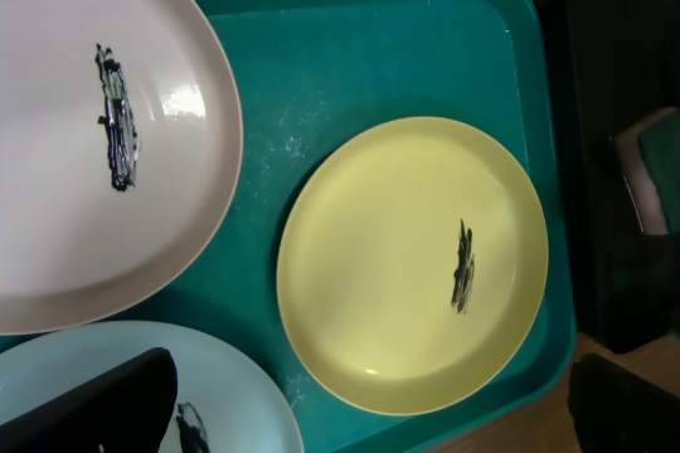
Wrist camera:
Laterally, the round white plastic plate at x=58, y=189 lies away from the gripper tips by 15 cm to the left.
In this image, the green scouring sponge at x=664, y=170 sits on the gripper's right.
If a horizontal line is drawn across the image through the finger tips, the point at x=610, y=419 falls below it.
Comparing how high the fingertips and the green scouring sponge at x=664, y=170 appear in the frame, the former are lower.
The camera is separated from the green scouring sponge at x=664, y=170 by 31 cm.
